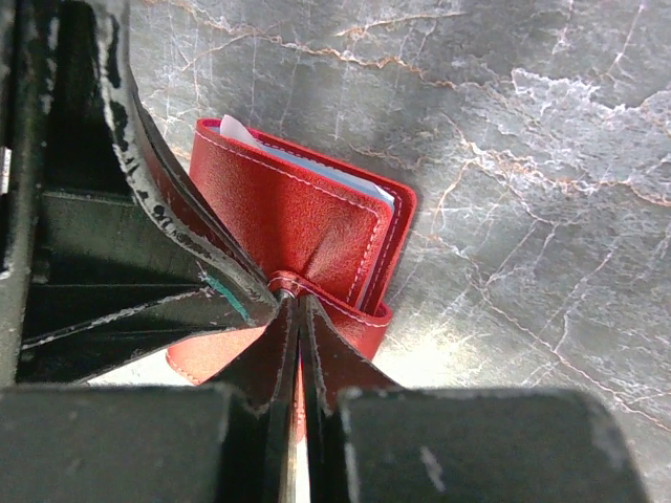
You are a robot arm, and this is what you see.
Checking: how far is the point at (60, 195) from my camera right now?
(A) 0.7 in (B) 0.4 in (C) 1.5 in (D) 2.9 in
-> D
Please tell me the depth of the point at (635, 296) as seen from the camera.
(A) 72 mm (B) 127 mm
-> B
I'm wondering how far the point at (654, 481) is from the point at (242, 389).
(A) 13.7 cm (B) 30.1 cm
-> A
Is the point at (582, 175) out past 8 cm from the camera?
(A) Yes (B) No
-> A
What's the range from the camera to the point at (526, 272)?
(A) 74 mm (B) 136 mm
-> B
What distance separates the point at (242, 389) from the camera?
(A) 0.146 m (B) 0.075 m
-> B
